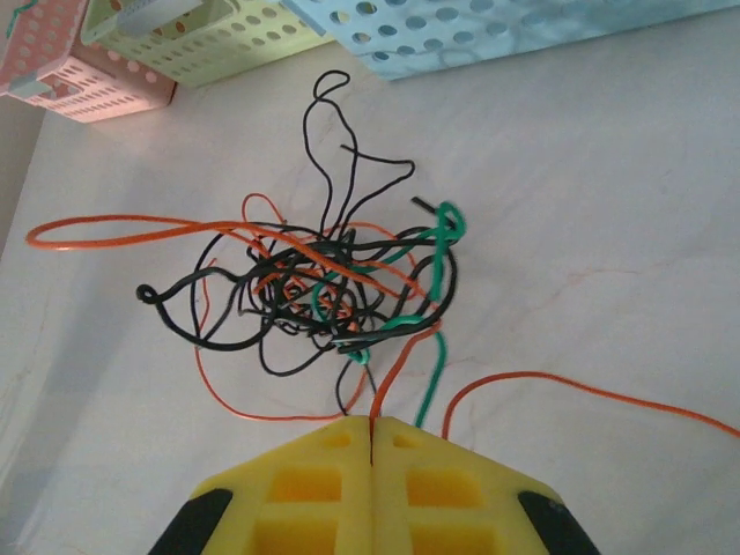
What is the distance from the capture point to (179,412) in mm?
286

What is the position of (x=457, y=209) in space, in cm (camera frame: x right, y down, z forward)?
(3.9, -2.9, 19.6)

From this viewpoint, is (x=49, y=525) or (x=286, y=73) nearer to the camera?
(x=286, y=73)

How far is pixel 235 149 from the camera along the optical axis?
316 millimetres

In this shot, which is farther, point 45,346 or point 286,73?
point 45,346

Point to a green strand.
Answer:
(430, 382)

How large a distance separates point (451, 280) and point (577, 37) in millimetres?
109

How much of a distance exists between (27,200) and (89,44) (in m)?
0.368

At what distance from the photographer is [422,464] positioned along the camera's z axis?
7.2 centimetres

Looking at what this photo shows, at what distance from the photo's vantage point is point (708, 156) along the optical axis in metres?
0.149

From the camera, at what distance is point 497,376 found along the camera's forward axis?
173 millimetres

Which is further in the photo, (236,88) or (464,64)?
(236,88)

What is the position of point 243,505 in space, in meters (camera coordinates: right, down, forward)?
(-0.017, 0.031, 0.061)

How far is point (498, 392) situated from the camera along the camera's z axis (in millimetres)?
172

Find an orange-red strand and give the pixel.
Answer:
[380,389]

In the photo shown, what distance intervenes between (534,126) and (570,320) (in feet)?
0.269

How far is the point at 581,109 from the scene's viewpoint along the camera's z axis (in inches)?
6.99

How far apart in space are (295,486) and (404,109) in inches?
7.96

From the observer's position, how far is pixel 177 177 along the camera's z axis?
0.356 m
